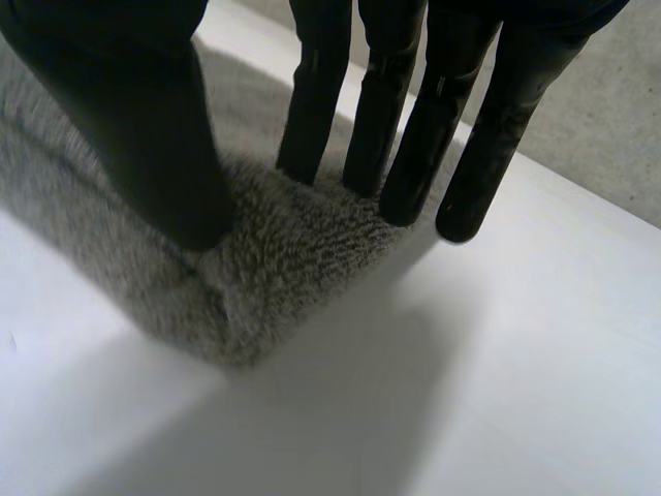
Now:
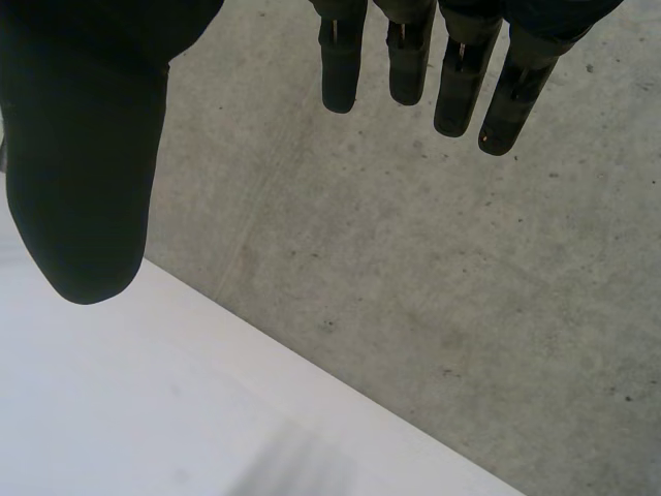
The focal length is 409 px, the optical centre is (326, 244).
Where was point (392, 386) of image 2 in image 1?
[608, 167]
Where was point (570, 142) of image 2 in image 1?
out of view
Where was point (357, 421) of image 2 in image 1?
[564, 190]
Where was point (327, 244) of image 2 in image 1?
out of view
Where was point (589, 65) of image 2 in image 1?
out of view
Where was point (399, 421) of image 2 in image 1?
[612, 206]
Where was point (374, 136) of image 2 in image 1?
out of view
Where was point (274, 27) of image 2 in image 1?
out of view
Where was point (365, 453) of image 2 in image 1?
[578, 209]
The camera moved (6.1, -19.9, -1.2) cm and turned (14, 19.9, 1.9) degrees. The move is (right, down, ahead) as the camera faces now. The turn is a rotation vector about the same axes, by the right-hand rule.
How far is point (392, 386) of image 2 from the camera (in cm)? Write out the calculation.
In image 1: (608, 167)
Lens distortion: small
Without the rotation = (608, 167) rotated by (-14, -19.9, -1.9) degrees = (430, 267)
Shift in y = 267 − 386 = -119 px
Pixels from centre = 267 − 244 = 23 px
Depth = (focal length × move down − pixels from centre × move ahead) / shift = (409 × (-19.9) − 23 × (-1.2)) / (-119) = (-8139.1 − (-27.6)) / (-119) = -8111.5 / (-119) = 68.2 cm
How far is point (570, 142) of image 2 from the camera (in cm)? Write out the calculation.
In image 1: out of view, so can't triangulate
Depth ≈ 57.7 cm
